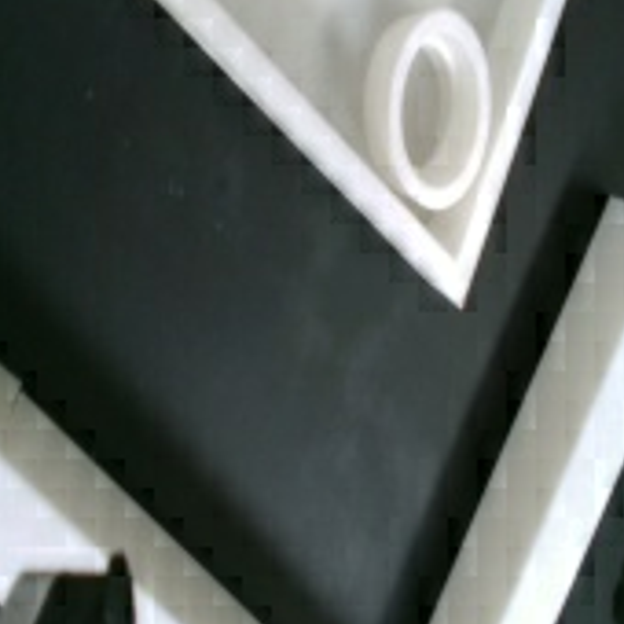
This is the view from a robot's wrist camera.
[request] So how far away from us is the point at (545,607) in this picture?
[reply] 20.4 centimeters
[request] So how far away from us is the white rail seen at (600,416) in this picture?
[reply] 19.9 centimeters
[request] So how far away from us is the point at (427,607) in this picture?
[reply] 22.5 centimeters
